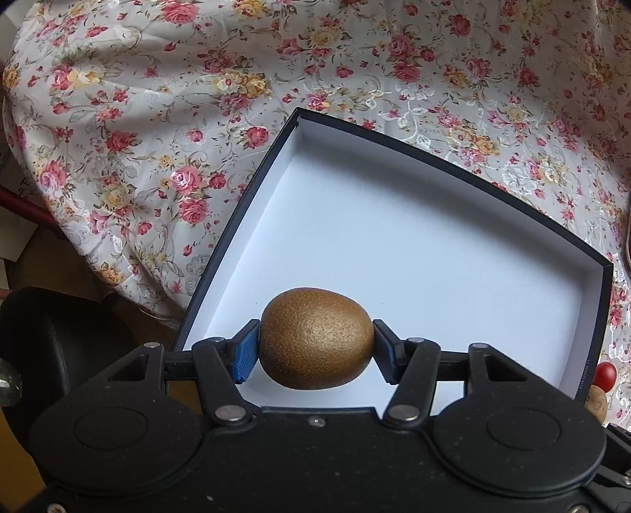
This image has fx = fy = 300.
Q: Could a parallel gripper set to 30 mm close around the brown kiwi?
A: no
